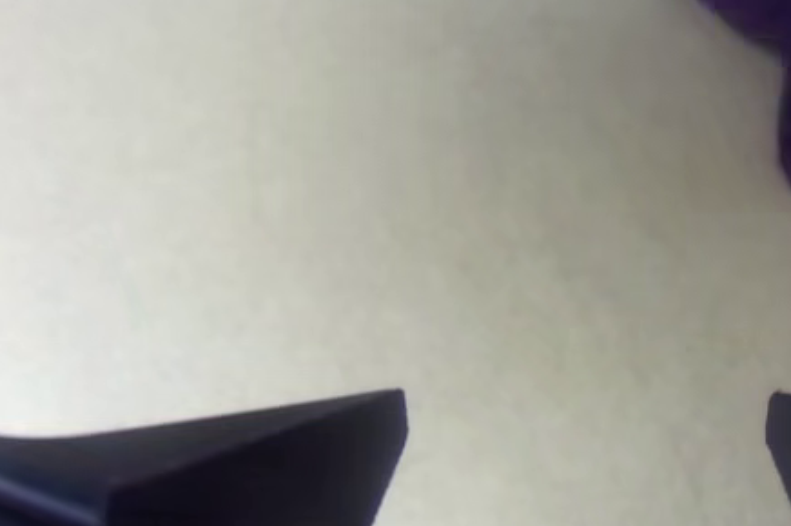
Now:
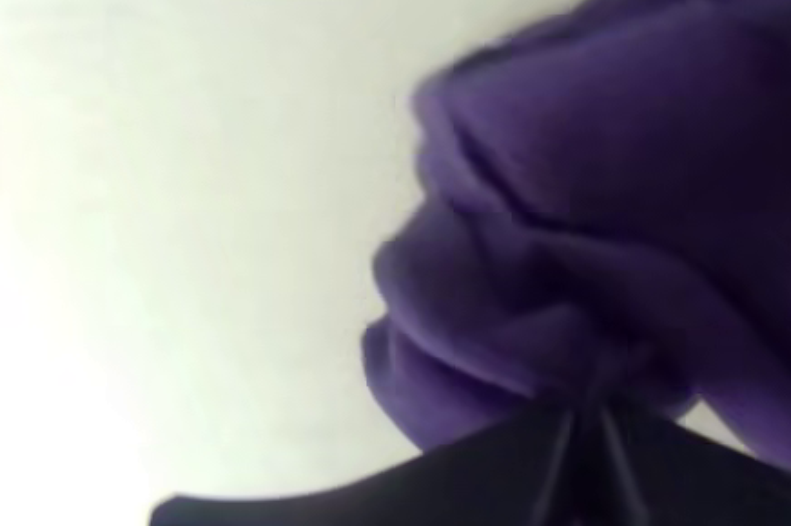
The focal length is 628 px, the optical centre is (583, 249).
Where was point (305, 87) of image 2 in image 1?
out of view
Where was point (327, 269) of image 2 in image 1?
out of view
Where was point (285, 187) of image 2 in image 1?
out of view
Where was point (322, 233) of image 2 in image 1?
out of view
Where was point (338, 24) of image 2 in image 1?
out of view
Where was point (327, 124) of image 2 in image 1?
out of view
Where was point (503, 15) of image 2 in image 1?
out of view
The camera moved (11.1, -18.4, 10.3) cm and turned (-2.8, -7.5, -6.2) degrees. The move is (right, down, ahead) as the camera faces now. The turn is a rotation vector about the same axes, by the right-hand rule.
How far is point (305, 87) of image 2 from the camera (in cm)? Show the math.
Match in image 1: out of view, so can't triangulate
Depth by eye ~ 20.3 cm
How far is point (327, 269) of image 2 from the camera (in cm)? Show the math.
Match in image 1: out of view, so can't triangulate
Depth by eye ~ 19.4 cm
